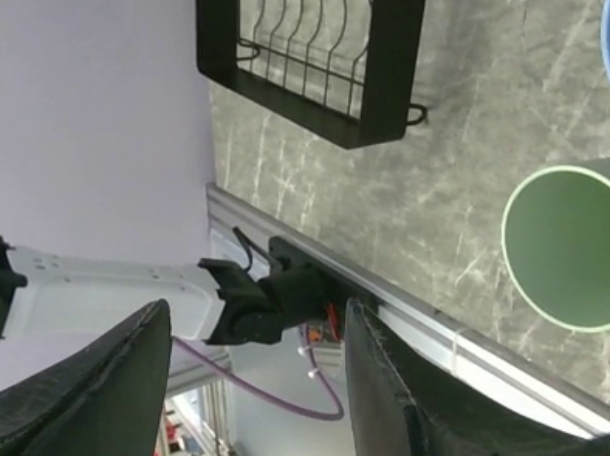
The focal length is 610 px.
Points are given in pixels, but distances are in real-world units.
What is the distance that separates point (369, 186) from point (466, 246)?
12.5cm

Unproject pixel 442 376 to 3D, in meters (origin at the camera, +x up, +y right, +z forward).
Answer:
(-0.024, 0.022, 0.097)

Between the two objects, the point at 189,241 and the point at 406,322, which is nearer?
the point at 406,322

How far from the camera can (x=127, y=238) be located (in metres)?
0.857

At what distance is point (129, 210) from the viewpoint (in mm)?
846

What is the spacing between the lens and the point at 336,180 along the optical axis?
62.1 cm

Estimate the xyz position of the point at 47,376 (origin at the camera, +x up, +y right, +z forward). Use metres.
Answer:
(-0.024, -0.041, 0.094)

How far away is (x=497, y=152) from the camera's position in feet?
1.445

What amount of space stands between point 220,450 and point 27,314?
2.500ft

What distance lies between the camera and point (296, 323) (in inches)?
25.69

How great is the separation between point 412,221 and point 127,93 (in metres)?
0.450

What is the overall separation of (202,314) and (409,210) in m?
0.215

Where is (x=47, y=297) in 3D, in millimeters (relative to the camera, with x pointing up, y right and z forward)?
(-54, -202, 464)

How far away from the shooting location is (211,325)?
0.582m

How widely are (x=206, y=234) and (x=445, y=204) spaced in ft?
1.657

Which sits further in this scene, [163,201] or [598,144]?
[163,201]

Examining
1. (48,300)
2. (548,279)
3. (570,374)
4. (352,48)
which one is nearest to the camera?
(548,279)

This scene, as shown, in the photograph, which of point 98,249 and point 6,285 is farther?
point 98,249

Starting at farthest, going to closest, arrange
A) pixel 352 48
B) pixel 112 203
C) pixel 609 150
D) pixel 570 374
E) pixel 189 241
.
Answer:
pixel 189 241 > pixel 112 203 > pixel 352 48 > pixel 570 374 > pixel 609 150

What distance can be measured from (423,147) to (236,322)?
243 mm

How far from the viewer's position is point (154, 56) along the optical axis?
796mm

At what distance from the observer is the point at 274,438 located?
2.943 feet

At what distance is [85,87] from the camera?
0.762 metres
